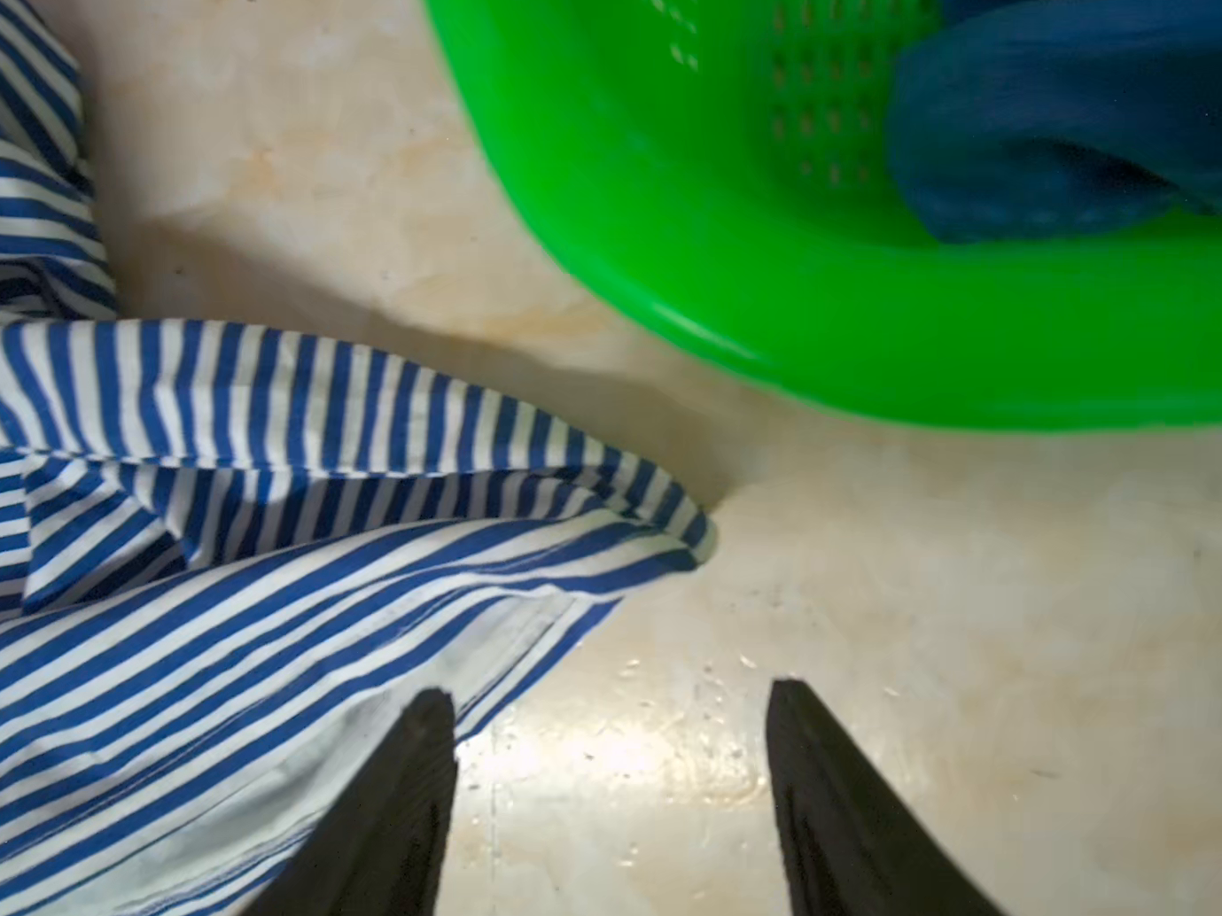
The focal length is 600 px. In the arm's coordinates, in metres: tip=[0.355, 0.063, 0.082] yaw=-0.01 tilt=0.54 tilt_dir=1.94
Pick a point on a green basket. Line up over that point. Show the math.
Green basket: pixel (749, 240)
Spot straight below the gripper: (656, 604)
Error right in the image ≈ 0.022 m
Error up in the image ≈ 0.064 m
Image right, in the arm's axes = (cos(yaw), sin(yaw)) = (cos(-0.01), sin(-0.01)) = (1.000, -0.010)
Image up, in the arm's axes = (-sin(yaw), cos(yaw)) = (0.010, 1.000)
Move = error right × image right + error up × image up = 0.022 × (1.000, -0.010) + 0.064 × (0.010, 1.000) = (0.023, 0.064) m
New position = tip + move = (0.355, 0.063) + (0.023, 0.064) = (0.378, 0.127) m
Distance to move = √(0.023² + 0.064²) = 0.068 m
Lined up to begin with (within 0.02 m)? 0.068 ≥ 0.02, so no
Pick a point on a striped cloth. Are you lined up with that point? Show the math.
Striped cloth: pixel (128, 554)
Spot straight below the gripper: (656, 604)
Error right in the image ≈ -0.155 m
Error up in the image ≈ 0.010 m
Image right, in the arm's axes = (cos(yaw), sin(yaw)) = (cos(-0.01), sin(-0.01)) = (1.000, -0.010)
Image up, in the arm's axes = (-sin(yaw), cos(yaw)) = (0.010, 1.000)
Move = error right × image right + error up × image up = -0.155 × (1.000, -0.010) + 0.010 × (0.010, 1.000) = (-0.155, 0.012) m
New position = tip + move = (0.355, 0.063) + (-0.155, 0.012) = (0.200, 0.075) m
Distance to move = √((-0.155)² + 0.012²) = 0.155 m
Lined up (within 0.02 m)? 0.155 ≥ 0.02, so no
